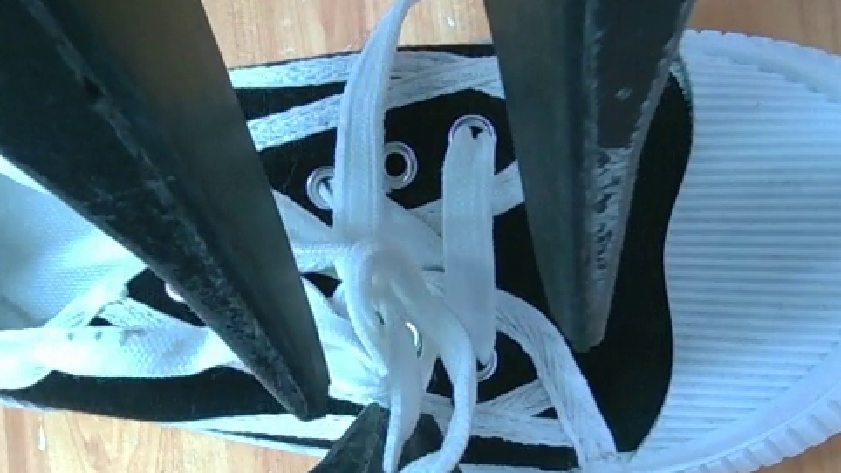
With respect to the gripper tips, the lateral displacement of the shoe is 68 millimeters right.
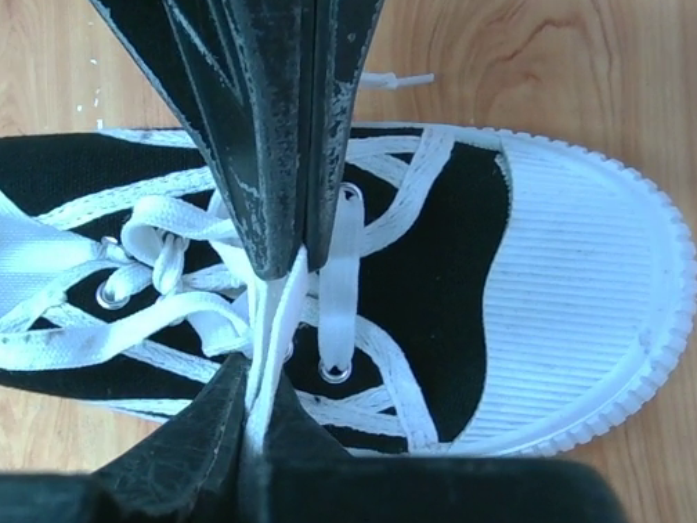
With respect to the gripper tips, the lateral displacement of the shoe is 70 millimeters left.
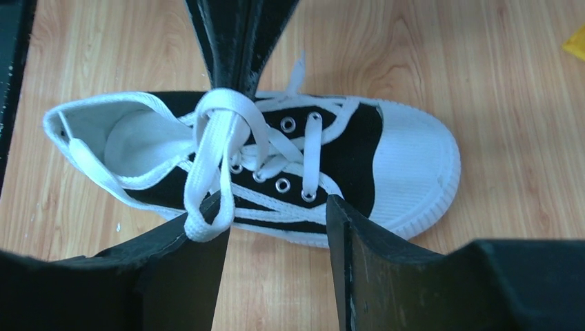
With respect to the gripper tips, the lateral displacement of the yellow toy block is 187 millimeters right.
